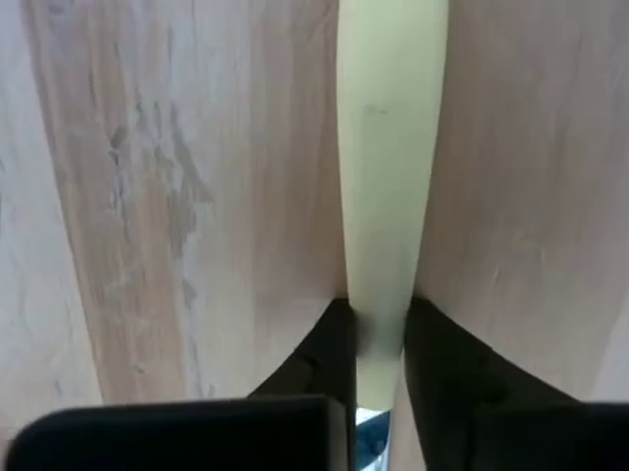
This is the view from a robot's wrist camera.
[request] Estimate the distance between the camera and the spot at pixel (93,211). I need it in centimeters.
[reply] 9.8 centimetres
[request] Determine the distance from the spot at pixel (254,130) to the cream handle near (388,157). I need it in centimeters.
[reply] 2.6 centimetres
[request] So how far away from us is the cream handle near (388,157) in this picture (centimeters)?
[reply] 7.2 centimetres
